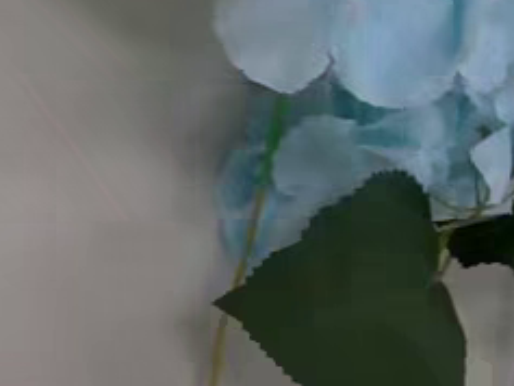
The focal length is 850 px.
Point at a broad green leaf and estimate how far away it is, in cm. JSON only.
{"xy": [365, 306], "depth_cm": 27.8}
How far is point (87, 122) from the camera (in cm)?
28.7
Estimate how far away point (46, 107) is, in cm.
27.8
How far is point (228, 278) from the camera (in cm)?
32.8
